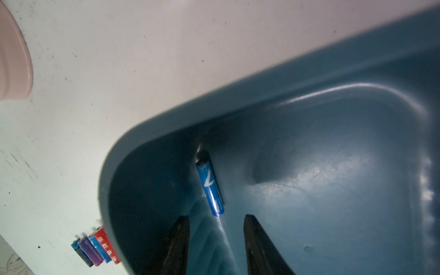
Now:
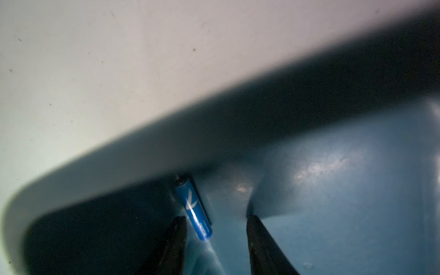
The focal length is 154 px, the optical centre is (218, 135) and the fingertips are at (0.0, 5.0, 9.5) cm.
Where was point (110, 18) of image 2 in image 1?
[144, 41]
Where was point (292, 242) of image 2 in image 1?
[295, 224]
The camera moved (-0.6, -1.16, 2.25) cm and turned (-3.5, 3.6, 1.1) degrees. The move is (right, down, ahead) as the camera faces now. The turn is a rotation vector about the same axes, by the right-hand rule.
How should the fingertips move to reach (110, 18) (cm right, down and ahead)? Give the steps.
In image 1: (144, 41)
Lens distortion: small
With the camera's turn undone = (144, 41) rotated by (3.5, -3.6, -1.1) degrees = (126, 26)
Parallax in x = 126 - 110 = 16 px
Pixels from centre = 126 - 218 = -92 px
Depth = (focal length * move right - pixels from centre * move ahead) / parallax = (154 * (-0.6) - (-92) * 2.25) / 16 = (-92.4 - (-207)) / 16 = 114.6 / 16 = 7.2 cm
Right of the camera ≈ -5.0 cm
Down from the camera ≈ -5.1 cm
Offset = (right, down, depth) - fingertips = (-5.0, -5.1, 7.2) - (0.0, 5.0, 9.5) = (-5.0, -10.1, -2.3) cm
Is that point where the fingertips would close? no
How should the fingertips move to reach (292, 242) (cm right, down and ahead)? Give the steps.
In image 1: (295, 224)
Lens distortion: small
With the camera's turn undone = (295, 224) rotated by (3.5, -3.6, -1.1) degrees = (283, 208)
Parallax in y = 208 - 242 = -34 px
Pixels from centre = 208 - 135 = 73 px
Depth = (focal length * move down - pixels from centre * move ahead) / parallax = (154 * (-1.16) - 73 * 2.25) / (-34) = (-178.64 - 164.25) / (-34) = -342.89 / (-34) = 10.1 cm
Right of the camera ≈ 4.9 cm
Down from the camera ≈ 6.6 cm
Offset = (right, down, depth) - fingertips = (4.9, 6.6, 10.1) - (0.0, 5.0, 9.5) = (4.9, 1.6, 0.6) cm
Is that point where the fingertips would close? maybe
